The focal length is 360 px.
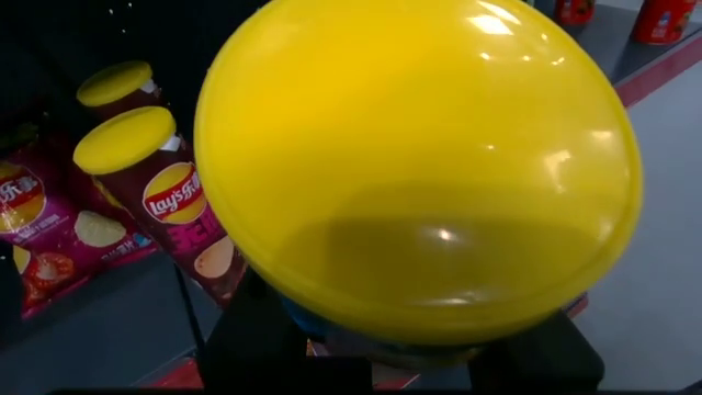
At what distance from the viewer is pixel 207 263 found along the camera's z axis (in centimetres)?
30.5

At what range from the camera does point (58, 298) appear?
1.444 ft

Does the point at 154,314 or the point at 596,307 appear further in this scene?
the point at 596,307

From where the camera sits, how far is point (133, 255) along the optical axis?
17.75 inches

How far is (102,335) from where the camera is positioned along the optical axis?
38.8 cm

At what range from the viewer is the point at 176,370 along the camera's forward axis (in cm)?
34.1

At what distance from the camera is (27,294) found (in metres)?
0.423

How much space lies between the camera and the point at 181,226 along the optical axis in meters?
0.272

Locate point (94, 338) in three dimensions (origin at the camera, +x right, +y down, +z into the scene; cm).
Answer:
(-27.7, 14.5, 38.8)

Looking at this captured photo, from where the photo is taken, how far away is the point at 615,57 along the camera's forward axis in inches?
21.10

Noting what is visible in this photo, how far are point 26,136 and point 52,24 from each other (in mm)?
130

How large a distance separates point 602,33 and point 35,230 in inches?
33.78

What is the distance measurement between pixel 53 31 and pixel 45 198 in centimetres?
18.9

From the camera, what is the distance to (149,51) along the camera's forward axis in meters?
0.457

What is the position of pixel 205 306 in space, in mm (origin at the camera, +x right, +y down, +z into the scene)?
(-156, 110, 386)

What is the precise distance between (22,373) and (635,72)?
2.753ft

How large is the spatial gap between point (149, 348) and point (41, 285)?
169 millimetres

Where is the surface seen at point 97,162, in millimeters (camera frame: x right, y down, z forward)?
(-162, -27, 229)

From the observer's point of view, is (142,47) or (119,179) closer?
(119,179)

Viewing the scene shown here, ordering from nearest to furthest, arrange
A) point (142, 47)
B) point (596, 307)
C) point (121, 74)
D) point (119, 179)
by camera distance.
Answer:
point (119, 179) → point (121, 74) → point (142, 47) → point (596, 307)

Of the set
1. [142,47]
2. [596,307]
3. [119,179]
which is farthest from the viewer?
[596,307]
